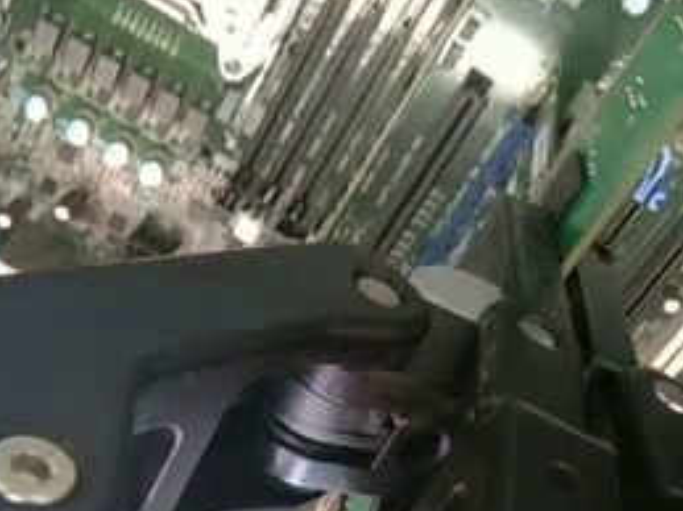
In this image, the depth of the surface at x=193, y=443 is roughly 10.3 cm.
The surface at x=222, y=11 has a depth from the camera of 32.4 cm.
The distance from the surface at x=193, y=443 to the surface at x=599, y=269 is 7.6 cm.
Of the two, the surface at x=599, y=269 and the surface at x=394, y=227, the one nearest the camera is the surface at x=599, y=269.
